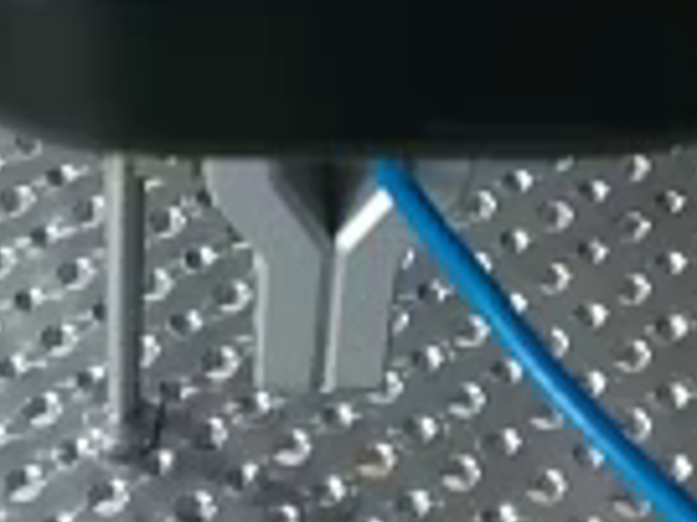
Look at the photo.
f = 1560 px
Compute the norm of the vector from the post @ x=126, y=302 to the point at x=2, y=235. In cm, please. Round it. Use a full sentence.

The vector from the post @ x=126, y=302 to the point at x=2, y=235 has a length of 9 cm.

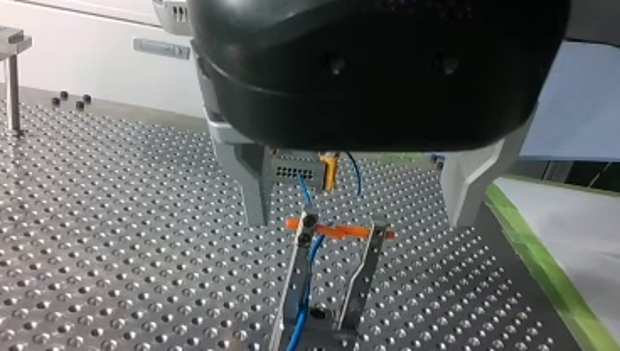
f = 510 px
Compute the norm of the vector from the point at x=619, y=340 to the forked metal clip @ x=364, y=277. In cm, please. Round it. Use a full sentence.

The vector from the point at x=619, y=340 to the forked metal clip @ x=364, y=277 has a length of 37 cm.

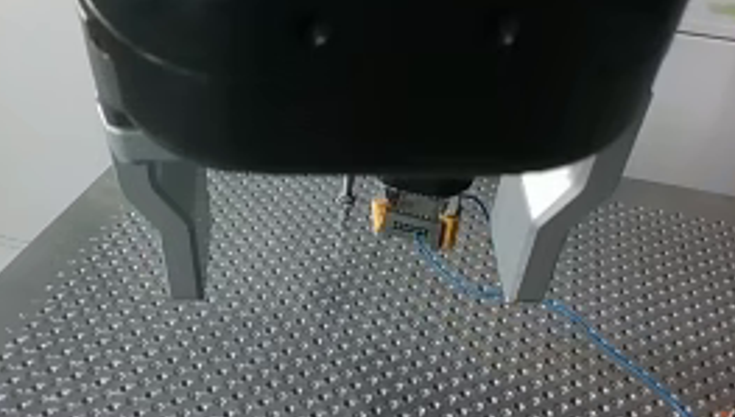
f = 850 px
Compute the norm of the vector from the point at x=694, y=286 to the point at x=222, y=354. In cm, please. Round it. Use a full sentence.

The vector from the point at x=694, y=286 to the point at x=222, y=354 has a length of 44 cm.

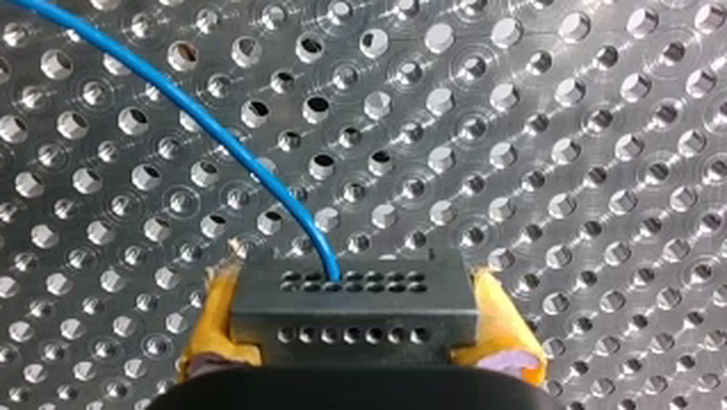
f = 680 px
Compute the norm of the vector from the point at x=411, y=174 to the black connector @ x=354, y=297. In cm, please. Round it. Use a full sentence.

The vector from the point at x=411, y=174 to the black connector @ x=354, y=297 has a length of 12 cm.

